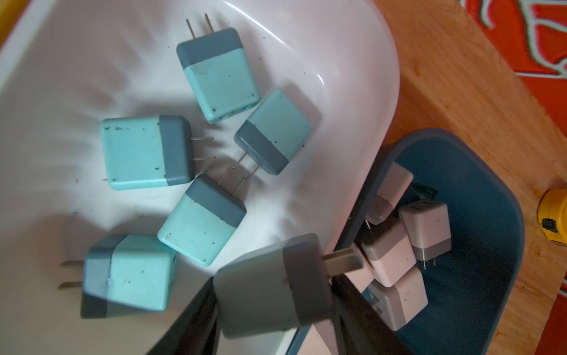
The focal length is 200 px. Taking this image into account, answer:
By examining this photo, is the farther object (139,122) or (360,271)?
(360,271)

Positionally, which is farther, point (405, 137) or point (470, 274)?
point (470, 274)

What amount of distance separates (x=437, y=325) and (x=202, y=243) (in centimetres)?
21.8

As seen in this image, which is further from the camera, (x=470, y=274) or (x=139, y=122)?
(x=470, y=274)

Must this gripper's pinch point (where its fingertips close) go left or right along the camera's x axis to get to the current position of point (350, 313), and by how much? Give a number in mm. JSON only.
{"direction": "right", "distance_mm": 25}

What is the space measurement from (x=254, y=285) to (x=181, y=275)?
0.110 meters

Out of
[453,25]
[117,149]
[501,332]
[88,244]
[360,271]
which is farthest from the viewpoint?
[501,332]

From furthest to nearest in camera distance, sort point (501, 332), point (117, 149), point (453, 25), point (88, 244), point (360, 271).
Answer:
point (501, 332) > point (453, 25) > point (360, 271) > point (88, 244) > point (117, 149)

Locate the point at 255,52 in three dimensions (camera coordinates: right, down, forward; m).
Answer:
(-0.017, -0.086, 0.152)

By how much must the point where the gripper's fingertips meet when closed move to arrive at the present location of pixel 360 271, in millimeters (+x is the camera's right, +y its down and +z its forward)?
(69, 25, 69)

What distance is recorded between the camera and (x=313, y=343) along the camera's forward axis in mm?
157

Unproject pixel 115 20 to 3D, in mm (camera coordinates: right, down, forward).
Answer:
(-97, -85, 118)

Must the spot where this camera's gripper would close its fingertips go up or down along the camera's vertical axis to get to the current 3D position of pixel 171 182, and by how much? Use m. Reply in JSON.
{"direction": "up", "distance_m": 0.045}

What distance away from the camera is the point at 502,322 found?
270 mm

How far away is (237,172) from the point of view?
0.517ft

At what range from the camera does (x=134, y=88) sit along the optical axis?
5.36 inches

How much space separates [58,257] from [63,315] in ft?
0.129

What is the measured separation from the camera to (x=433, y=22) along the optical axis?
0.210m

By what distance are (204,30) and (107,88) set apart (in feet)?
0.246

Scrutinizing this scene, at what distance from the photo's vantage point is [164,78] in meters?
0.141

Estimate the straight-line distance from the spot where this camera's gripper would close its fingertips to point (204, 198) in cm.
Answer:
6.9

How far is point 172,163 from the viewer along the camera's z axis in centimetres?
12.5

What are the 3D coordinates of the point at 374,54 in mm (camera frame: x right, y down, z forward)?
(61, -69, 124)

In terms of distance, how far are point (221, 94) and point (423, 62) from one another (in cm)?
21.5

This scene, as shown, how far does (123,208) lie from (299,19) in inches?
7.01

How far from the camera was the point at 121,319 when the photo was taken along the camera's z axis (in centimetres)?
14.6

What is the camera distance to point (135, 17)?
0.414 ft
